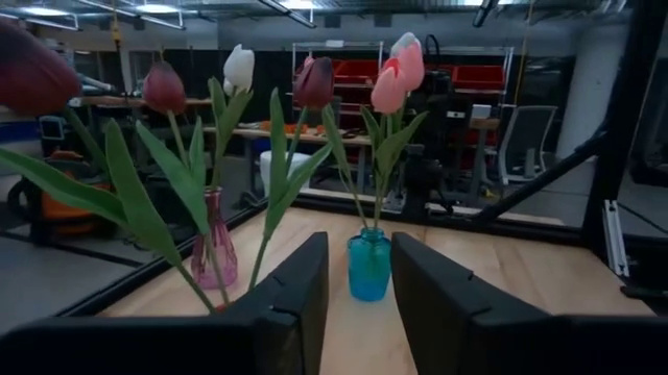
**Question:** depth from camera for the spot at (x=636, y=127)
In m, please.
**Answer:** 0.615 m

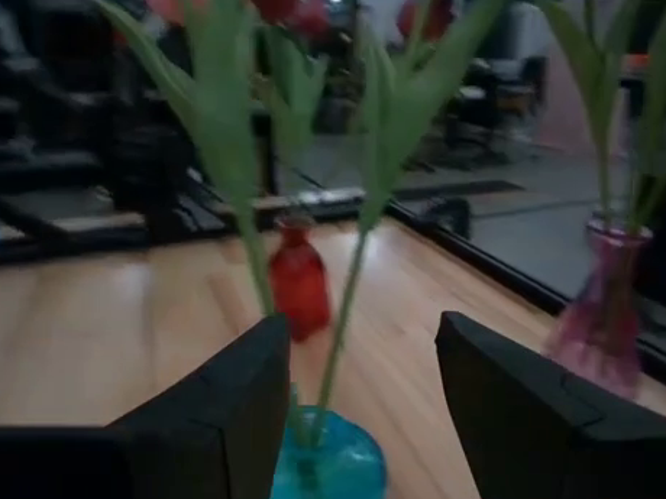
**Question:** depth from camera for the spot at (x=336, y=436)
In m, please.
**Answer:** 0.225 m

